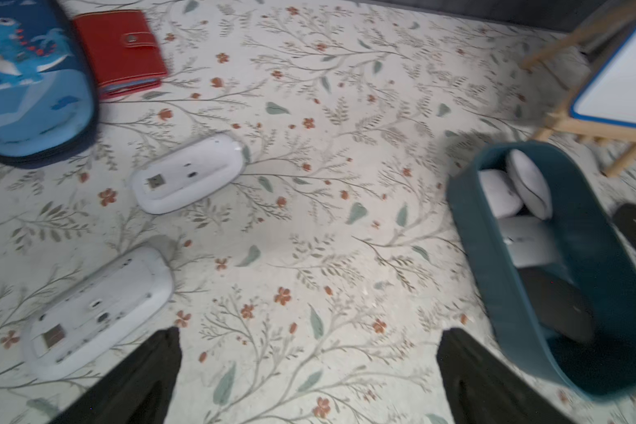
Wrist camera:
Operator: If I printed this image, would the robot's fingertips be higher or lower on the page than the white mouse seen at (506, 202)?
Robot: Lower.
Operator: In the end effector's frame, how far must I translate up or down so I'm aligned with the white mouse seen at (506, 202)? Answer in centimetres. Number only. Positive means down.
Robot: 8.4
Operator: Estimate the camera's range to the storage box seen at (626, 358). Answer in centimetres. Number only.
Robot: 28.5
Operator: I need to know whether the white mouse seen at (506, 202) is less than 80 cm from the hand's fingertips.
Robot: Yes.
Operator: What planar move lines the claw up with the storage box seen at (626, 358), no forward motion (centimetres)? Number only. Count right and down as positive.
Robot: 33.3, 19.0
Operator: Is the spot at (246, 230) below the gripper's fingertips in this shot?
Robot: No.
